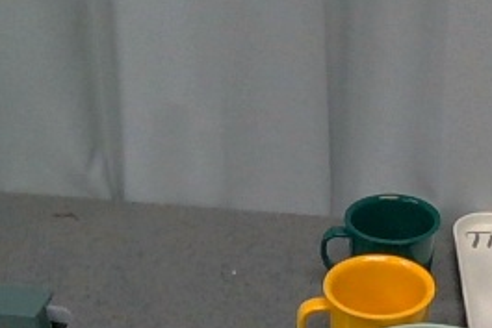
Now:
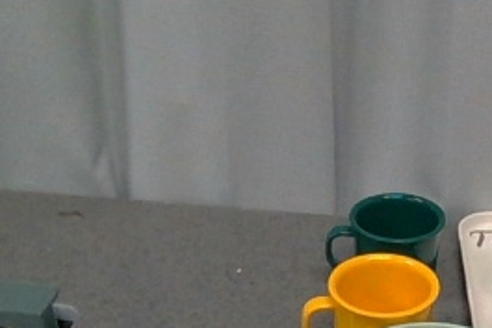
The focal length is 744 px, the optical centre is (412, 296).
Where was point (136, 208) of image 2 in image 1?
[130, 209]
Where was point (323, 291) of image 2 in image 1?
[319, 293]
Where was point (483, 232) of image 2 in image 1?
[479, 233]
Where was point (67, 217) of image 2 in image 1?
[61, 219]
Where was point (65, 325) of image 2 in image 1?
[60, 327]
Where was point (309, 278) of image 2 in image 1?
[304, 280]
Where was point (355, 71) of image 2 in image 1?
[350, 71]
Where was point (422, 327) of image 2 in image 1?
out of view
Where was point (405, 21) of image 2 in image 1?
[400, 21]
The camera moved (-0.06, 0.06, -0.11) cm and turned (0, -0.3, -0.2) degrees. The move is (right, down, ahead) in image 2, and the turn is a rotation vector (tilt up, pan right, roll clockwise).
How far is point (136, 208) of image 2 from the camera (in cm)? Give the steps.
Match in image 1: (130, 209)
Lens distortion: small
With the camera's turn undone = (130, 209) rotated by (0, 0.3, 0.2) degrees = (135, 208)
Shift in x = 135 - 136 = -1 px, too small to triangulate
Depth ≈ 72.5 cm
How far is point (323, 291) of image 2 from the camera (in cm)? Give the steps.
Match in image 1: (319, 293)
Lens distortion: small
With the camera's turn undone = (319, 293) rotated by (0, 0.3, 0.2) degrees = (323, 293)
Shift in y = 293 - 291 = 2 px, too small to triangulate
Depth ≈ 61.8 cm
